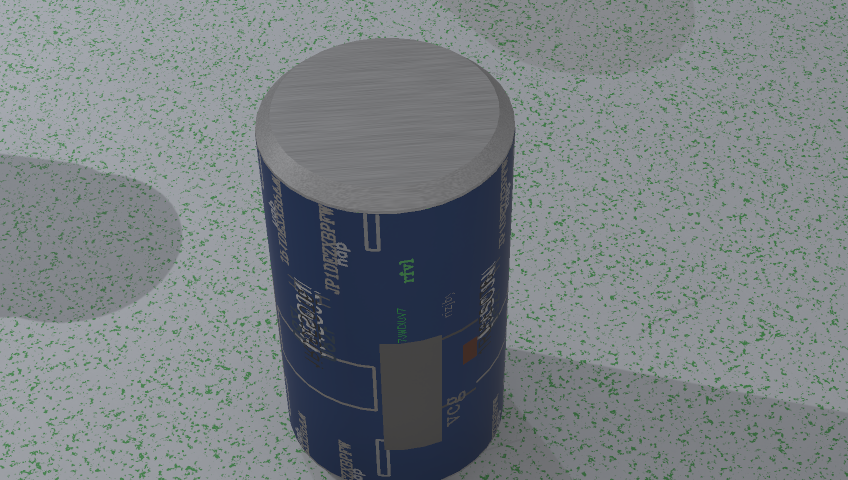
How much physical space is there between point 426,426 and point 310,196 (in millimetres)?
90

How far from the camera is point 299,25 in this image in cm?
60.1

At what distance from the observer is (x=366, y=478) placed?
0.43m

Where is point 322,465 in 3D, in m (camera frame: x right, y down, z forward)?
(-0.030, 0.067, 0.442)

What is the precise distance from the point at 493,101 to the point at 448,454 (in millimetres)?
111

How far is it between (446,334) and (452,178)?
5.2 centimetres

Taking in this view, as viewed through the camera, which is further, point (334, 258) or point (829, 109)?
point (829, 109)

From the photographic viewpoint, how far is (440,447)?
0.43m

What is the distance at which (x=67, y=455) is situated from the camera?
452 millimetres

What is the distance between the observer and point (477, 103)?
0.38 metres

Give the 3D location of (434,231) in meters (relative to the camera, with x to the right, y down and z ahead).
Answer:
(0.003, -0.002, 0.364)

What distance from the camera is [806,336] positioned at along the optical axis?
482mm

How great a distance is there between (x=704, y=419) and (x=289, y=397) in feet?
0.42

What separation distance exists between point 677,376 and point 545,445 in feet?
0.17

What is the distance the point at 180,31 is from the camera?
1.965 ft

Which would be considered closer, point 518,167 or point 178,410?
point 178,410

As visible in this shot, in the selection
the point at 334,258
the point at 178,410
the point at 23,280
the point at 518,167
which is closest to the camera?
the point at 334,258

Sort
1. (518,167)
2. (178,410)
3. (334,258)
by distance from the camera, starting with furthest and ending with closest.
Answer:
1. (518,167)
2. (178,410)
3. (334,258)

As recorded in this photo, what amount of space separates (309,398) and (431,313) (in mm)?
57

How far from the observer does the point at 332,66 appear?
0.39 meters

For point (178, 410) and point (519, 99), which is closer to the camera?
point (178, 410)

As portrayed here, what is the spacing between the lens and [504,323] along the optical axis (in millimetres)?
421

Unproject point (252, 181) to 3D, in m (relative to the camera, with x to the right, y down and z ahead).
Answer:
(-0.062, -0.021, 0.537)
